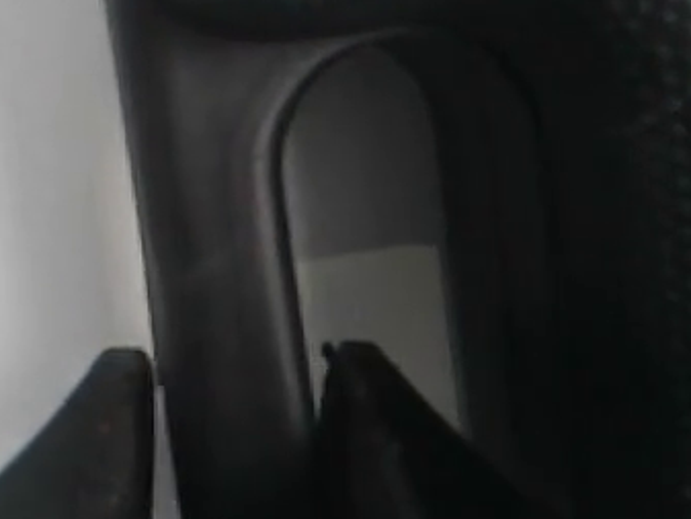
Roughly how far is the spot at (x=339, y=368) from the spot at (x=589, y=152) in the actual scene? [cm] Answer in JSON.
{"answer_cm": 3.5}

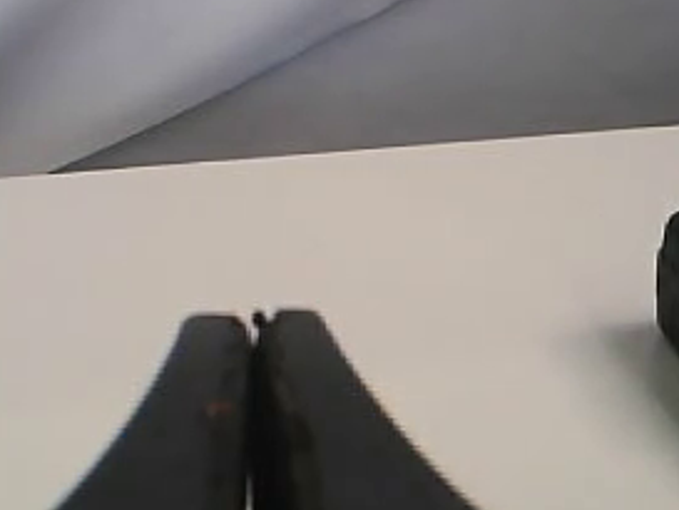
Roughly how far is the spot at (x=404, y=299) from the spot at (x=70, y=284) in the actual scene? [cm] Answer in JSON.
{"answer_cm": 15.9}

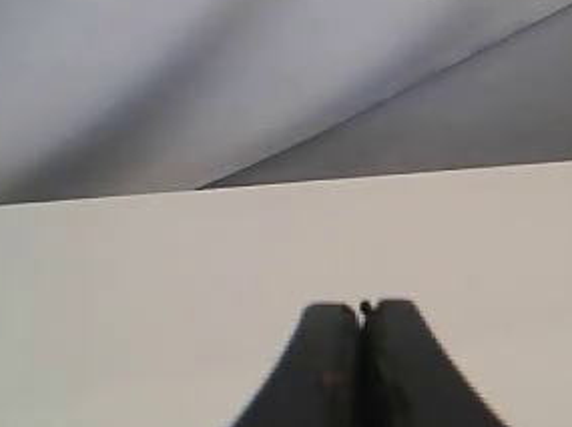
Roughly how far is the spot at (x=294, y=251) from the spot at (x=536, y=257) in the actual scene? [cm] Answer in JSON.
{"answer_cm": 14.9}

